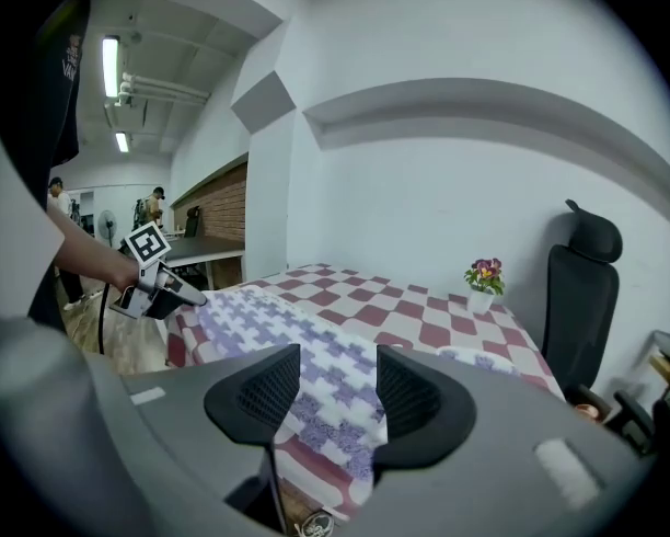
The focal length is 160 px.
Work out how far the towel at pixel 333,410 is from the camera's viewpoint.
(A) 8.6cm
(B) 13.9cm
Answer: (B)
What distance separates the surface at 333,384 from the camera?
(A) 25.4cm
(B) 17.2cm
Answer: (B)
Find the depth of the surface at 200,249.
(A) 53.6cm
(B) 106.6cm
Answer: (B)
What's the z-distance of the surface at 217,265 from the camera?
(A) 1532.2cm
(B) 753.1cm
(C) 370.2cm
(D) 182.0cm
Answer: (D)
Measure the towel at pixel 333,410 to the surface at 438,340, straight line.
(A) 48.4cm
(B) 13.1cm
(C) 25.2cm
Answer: (C)
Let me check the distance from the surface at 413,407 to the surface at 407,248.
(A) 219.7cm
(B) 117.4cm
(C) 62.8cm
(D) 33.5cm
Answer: (C)
